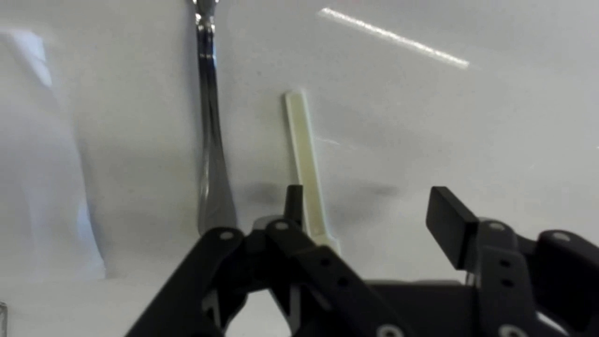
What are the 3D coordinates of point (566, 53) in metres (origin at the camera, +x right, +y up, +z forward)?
(0.123, 0.055, 0.160)

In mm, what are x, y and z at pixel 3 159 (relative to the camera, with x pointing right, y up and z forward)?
(-127, 5, 147)

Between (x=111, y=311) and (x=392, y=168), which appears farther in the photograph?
(x=111, y=311)

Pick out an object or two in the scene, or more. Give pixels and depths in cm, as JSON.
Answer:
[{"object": "grey metal utensil", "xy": [210, 121], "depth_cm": 15.3}, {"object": "slim cream utensil", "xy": [304, 149], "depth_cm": 16.7}]

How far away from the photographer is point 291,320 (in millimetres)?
107

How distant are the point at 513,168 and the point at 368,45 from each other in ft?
0.364

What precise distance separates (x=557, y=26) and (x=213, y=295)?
0.180 m

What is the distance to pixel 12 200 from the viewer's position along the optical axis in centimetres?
15.6

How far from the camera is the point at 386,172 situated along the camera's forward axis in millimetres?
180

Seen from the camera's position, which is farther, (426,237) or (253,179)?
(426,237)

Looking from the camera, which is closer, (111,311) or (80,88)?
(80,88)

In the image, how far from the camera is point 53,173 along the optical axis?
15.4 cm

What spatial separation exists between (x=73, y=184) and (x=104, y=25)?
0.242 feet

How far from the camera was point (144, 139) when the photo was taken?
0.506 ft

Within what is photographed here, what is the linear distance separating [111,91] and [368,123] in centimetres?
11.4

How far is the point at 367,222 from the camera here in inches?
7.67

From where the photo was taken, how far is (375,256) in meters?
0.209

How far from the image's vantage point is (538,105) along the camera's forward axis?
17.2cm
